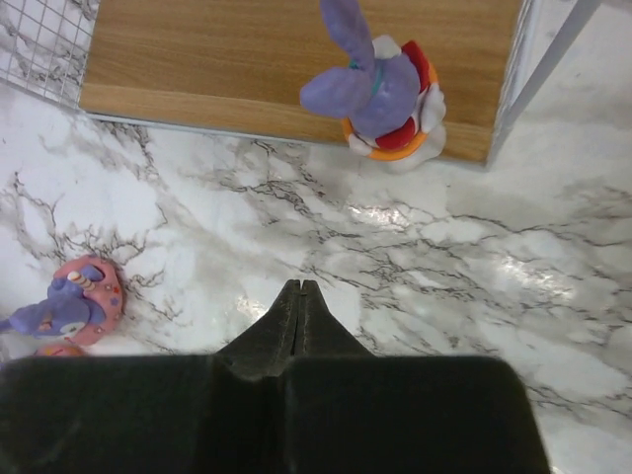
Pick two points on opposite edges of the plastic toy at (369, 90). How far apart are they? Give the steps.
Actual size ~ 4.3 cm
Edge pixels: (342, 129), (401, 47)
Apparent size = sqrt((401 - 342)**2 + (129 - 47)**2) = 101 px
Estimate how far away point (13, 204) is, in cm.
32.3
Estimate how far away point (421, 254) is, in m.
0.227
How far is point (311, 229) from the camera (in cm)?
24.7
